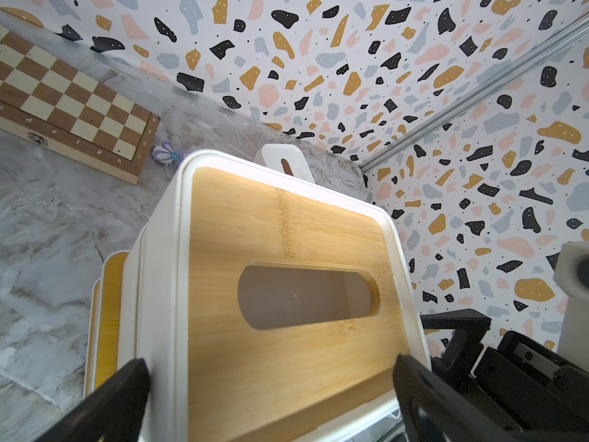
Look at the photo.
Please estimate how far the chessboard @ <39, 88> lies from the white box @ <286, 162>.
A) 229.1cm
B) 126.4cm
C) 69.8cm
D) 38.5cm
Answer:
D
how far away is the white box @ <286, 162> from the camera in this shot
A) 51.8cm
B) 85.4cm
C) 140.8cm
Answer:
A
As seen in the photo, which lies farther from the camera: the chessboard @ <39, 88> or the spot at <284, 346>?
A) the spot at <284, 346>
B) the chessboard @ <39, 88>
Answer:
B
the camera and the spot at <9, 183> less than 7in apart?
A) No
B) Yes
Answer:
A
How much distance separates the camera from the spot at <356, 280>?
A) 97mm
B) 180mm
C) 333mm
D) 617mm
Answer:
B
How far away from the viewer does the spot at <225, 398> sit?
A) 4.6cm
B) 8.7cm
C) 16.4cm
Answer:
B
